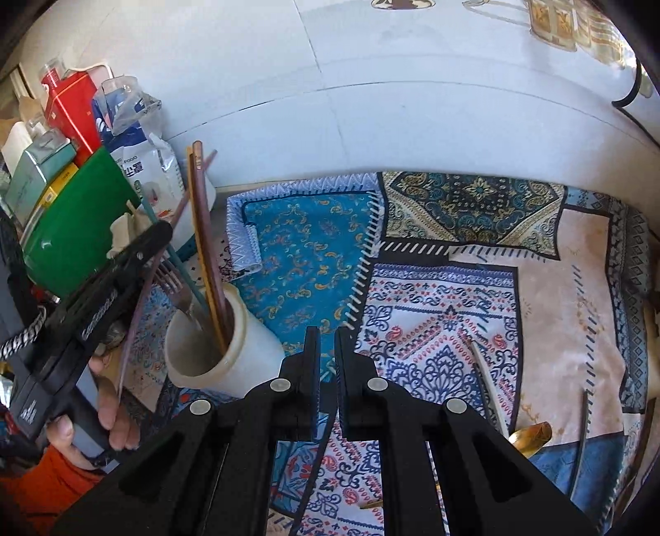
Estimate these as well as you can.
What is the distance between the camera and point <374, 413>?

~7.0 centimeters

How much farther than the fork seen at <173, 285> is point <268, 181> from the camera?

~17.7 centimeters

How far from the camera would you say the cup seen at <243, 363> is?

~18.2 centimeters

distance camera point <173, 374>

~17.4 centimeters

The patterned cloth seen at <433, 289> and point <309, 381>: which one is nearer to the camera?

point <309, 381>

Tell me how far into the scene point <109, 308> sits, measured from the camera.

~9.4 centimeters

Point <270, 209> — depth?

~39.4 centimeters

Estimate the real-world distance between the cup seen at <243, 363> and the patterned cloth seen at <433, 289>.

~19.7 centimeters

